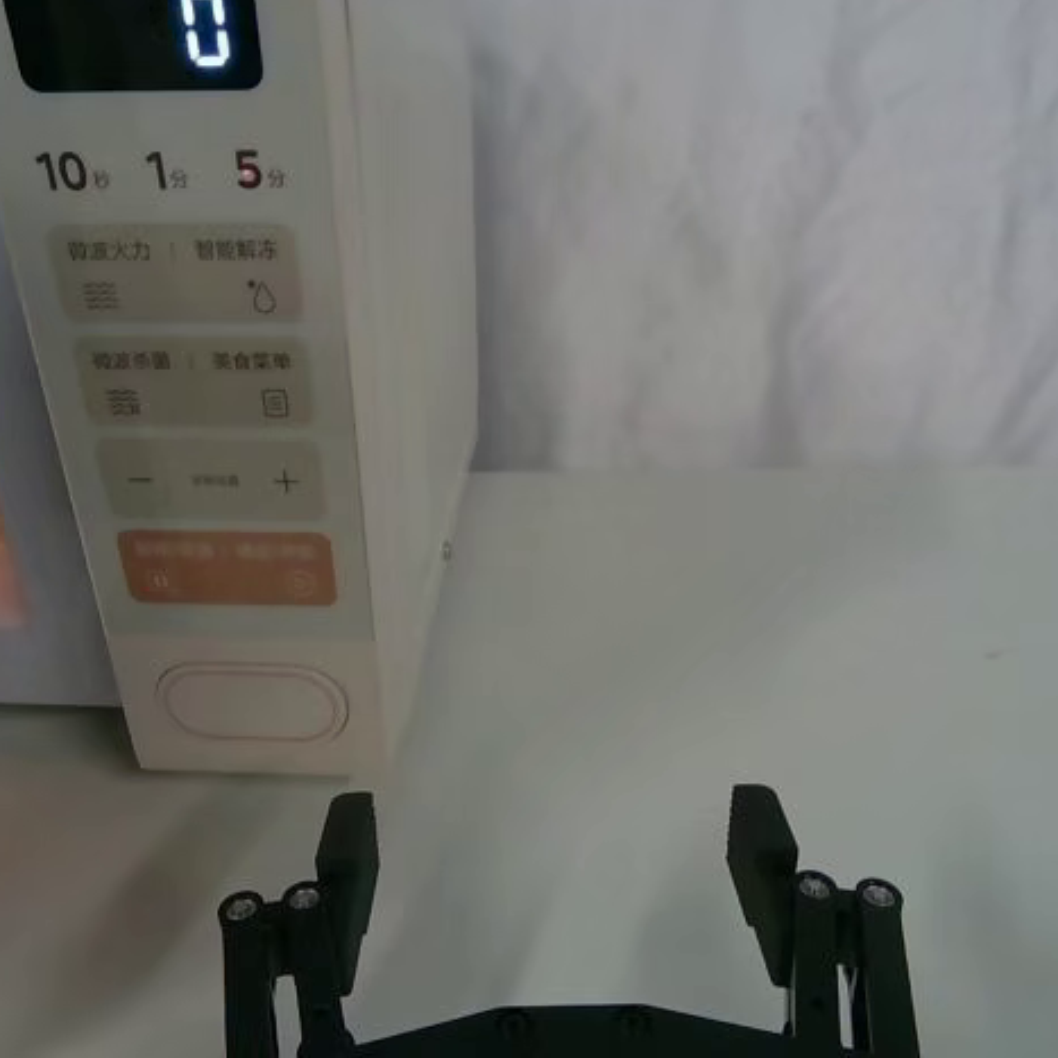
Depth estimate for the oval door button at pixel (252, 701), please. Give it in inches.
The depth is 10 in.
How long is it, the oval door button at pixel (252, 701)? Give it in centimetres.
I'd put the oval door button at pixel (252, 701) at 6 cm.
